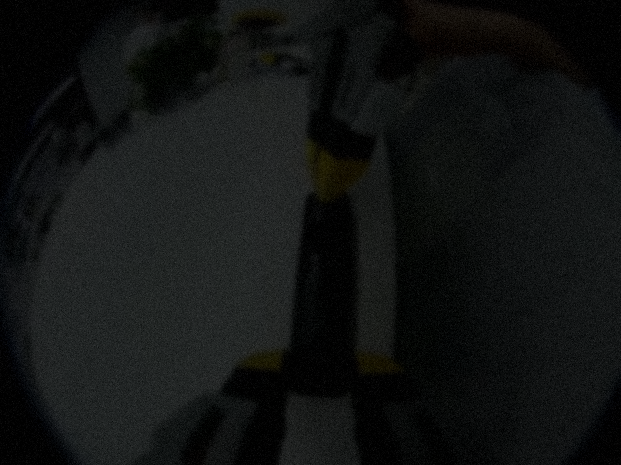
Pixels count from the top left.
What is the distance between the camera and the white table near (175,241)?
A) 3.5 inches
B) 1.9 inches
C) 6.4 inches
C)
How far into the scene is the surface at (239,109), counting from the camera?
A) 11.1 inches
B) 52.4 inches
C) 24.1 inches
A)
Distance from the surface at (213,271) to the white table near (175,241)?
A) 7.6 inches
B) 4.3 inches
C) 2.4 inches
C)
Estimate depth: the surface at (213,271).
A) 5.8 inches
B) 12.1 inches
A)
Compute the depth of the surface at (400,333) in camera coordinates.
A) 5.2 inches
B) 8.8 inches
A)
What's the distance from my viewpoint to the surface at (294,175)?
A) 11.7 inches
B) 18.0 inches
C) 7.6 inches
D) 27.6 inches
C)
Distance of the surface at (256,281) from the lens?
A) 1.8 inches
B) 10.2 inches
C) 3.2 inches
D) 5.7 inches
D)
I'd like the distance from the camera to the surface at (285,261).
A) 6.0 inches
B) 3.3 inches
A)
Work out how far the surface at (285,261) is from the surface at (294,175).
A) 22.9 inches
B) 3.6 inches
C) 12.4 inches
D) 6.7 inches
B)
